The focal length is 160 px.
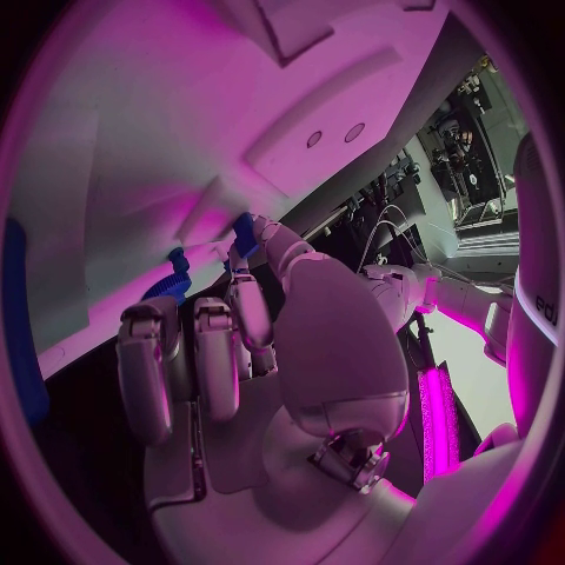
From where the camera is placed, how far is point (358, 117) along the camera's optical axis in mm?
83

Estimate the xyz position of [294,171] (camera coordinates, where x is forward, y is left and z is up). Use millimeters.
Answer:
(116, -14, 72)

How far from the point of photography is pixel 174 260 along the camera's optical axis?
0.11 metres

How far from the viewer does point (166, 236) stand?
9.0 cm

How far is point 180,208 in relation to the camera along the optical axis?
0.08 meters

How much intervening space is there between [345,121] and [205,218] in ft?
0.36

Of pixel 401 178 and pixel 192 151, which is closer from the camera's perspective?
pixel 192 151

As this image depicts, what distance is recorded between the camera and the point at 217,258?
207mm

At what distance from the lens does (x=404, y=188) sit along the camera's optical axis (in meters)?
1.01

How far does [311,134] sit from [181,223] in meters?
0.10

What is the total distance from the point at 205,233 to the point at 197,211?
0.02 meters

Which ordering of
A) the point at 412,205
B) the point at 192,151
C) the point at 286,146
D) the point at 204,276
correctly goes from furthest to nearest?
the point at 412,205
the point at 204,276
the point at 286,146
the point at 192,151

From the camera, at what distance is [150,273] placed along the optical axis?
109 mm

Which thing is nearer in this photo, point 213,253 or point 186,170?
point 186,170

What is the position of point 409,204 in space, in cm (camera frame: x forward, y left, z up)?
(101.1, -111.3, 53.0)

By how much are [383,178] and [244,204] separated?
2.381 feet

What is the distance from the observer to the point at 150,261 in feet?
0.32

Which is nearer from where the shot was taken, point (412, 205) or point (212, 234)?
point (212, 234)

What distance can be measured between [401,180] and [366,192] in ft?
2.67

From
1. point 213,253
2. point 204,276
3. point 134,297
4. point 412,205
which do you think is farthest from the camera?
point 412,205

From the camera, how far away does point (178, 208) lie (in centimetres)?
7.9

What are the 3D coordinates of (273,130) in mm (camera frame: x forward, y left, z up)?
(71, 2, 66)

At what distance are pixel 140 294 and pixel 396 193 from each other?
1.60 meters
